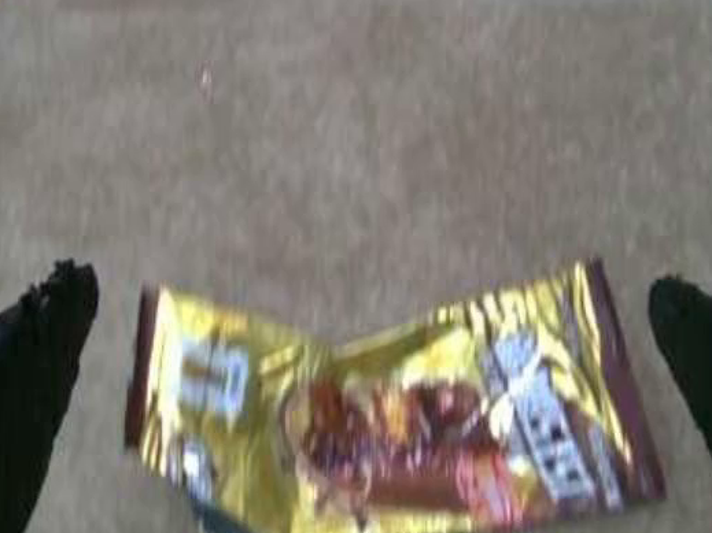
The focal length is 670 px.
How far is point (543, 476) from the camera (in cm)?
25.1
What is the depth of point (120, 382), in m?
0.33
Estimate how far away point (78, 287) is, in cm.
11.7
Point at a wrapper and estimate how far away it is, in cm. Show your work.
Pixel: (383, 429)
Edge pixels: (125, 432), (641, 403)
Size in the image = √((641 − 125)² + (432 − 403)²) = 517 px
Actual size ≈ 19.7 cm
Distance = focal length × actual size / size in the image = 670 × 19.7 / 517 = 25.5 cm
